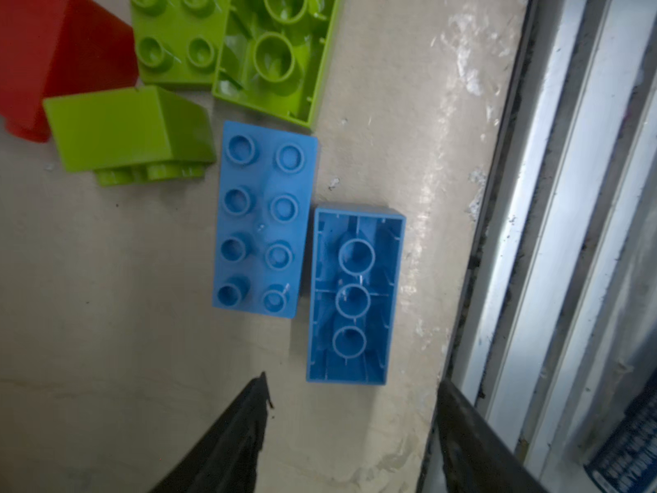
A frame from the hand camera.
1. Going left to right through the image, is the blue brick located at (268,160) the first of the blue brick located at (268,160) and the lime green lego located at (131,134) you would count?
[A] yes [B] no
[B]
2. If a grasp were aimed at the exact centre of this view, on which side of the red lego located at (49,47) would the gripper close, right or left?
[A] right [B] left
[A]
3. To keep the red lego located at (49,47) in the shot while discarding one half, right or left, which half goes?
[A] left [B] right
[B]
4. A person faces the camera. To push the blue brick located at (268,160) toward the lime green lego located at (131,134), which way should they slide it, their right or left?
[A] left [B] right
[B]
